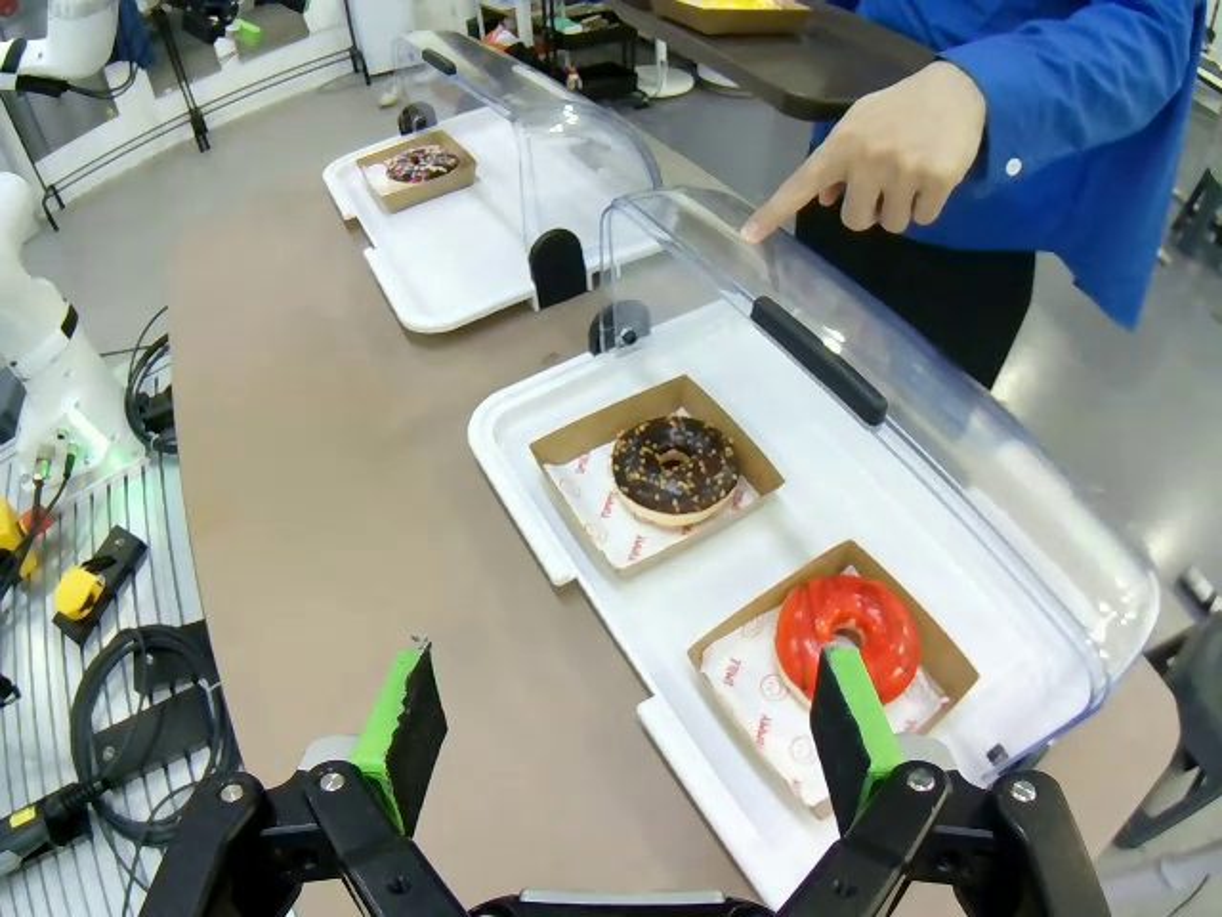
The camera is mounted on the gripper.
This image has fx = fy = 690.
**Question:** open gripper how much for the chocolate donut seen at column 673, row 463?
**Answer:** I'd say 8.8 cm.

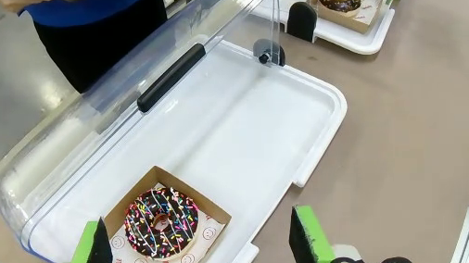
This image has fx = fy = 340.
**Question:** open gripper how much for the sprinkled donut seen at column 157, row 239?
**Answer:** I'd say 9.2 cm.

